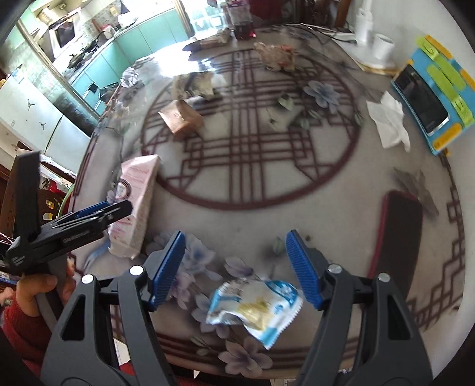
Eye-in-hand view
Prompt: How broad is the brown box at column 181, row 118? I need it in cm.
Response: 5.4 cm.

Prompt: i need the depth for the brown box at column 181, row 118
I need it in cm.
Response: 29.0 cm.

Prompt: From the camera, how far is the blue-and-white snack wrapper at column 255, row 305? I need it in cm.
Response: 16.6 cm.

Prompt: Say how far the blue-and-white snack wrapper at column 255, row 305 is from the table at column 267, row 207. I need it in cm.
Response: 12.0 cm.

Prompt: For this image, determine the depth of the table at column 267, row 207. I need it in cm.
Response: 22.6 cm.

